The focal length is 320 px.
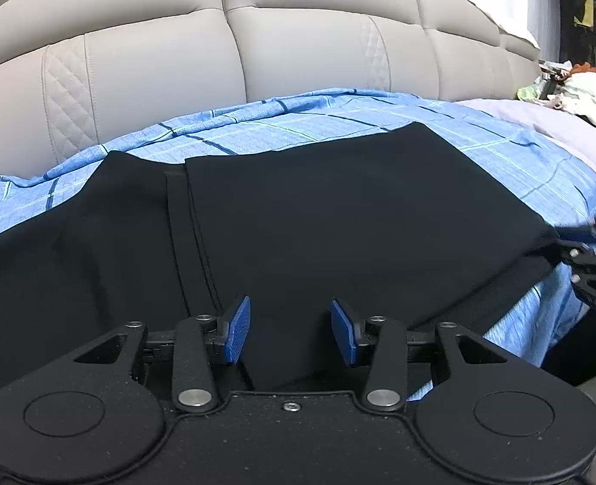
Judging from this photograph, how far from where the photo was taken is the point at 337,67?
63.9cm

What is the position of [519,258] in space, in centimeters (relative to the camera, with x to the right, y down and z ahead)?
(14.7, 1.2, 17.6)

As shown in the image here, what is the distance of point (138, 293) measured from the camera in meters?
0.154

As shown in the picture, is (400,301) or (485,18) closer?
(400,301)

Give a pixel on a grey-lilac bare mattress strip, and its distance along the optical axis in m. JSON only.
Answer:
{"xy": [551, 123], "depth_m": 0.678}

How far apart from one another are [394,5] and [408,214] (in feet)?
2.767

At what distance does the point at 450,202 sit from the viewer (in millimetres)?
224

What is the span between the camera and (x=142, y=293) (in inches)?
6.09

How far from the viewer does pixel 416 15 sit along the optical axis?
2.544ft

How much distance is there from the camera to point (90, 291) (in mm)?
151

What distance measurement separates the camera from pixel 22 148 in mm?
361

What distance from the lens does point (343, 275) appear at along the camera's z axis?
6.59 inches

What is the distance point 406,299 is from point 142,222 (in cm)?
17.2

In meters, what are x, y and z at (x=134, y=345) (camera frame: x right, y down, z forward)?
(-0.046, 0.030, 0.080)

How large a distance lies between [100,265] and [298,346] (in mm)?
127

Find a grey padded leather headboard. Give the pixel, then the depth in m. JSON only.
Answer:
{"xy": [228, 50], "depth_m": 0.533}

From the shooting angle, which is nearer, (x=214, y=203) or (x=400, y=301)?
(x=400, y=301)

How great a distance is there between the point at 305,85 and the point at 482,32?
96.5 centimetres

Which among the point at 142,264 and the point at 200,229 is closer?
the point at 142,264

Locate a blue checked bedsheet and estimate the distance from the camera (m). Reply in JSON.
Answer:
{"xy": [293, 123], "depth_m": 0.449}
